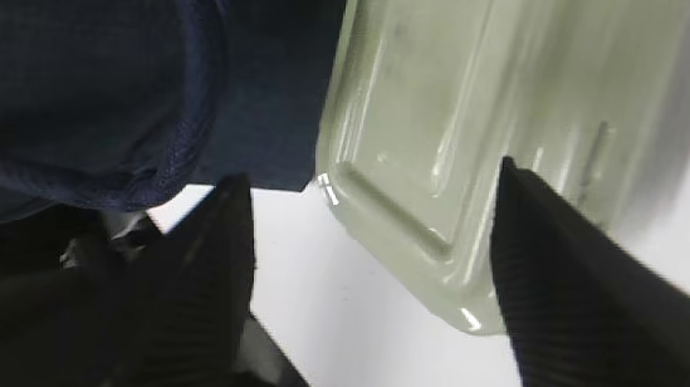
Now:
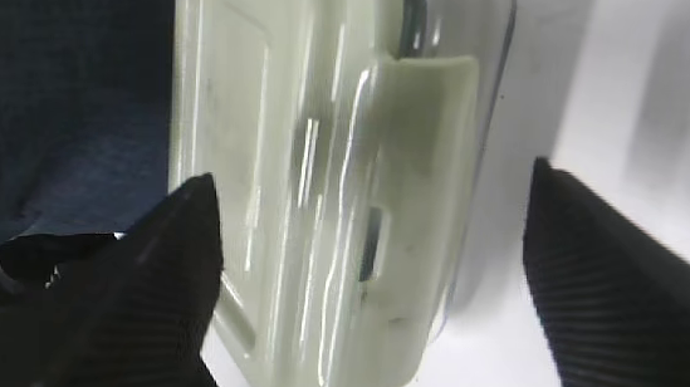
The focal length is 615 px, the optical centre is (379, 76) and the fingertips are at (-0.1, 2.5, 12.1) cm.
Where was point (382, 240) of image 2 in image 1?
[603, 151]
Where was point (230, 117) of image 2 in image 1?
[429, 56]
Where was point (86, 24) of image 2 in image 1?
out of view
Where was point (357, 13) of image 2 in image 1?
out of view
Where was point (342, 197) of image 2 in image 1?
[575, 113]
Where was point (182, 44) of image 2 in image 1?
out of view
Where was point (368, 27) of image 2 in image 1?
out of view
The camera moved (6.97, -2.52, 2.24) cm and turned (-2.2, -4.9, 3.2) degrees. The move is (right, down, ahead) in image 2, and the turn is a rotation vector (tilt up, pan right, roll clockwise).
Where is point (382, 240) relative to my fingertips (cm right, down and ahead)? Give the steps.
In image 1: (603, 151)
Lens distortion: small
Corrected for the turn = (603, 151) rotated by (2.2, 4.9, -3.2) degrees = (667, 115)
Parallax in x = 667 - 382 = 285 px
Pixels from centre = 667 - 379 = 288 px
Depth = (focal length × move right - pixels from centre × move ahead) / parallax = (615 × 6.97 - 288 × 2.24) / 285 = (4286.55 - 645.12) / 285 = 3641.43 / 285 = 12.8 cm
Right of the camera = (x - centre x) × depth / focal length = (382 - 379) × 12.8 / 615 = 0.1 cm
Down from the camera = (y - centre y) × depth / focal length = (240 - 76) × 12.8 / 615 = 3.4 cm
From the fingertips = (right, down, depth) - fingertips = (0.1, 3.4, 12.8) - (-0.1, 2.5, 12.1) = (0.2, 0.9, 0.7) cm
Would closing now pinch that exact spot? maybe
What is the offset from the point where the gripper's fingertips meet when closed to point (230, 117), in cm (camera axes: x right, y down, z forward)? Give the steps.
In image 1: (429, 56)
Lens distortion: small
Corrected for the turn = (429, 56) rotated by (2.2, 4.9, -3.2) degrees = (481, 28)
Parallax in x = 481 - 230 = 251 px
Pixels from centre = 481 - 379 = 102 px
Depth = (focal length × move right - pixels from centre × move ahead) / parallax = (615 × 6.97 - 102 × 2.24) / 251 = (4286.55 - 228.48) / 251 = 4058.07 / 251 = 16.2 cm
Right of the camera = (x - centre x) × depth / focal length = (230 - 379) × 16.2 / 615 = -3.9 cm
Down from the camera = (y - centre y) × depth / focal length = (117 - 76) × 16.2 / 615 = 1.1 cm
From the fingertips = (right, down, depth) - fingertips = (-3.9, 1.1, 16.2) - (-0.1, 2.5, 12.1) = (-3.8, -1.4, 4.1) cm
Would closing now pinch that exact spot? no
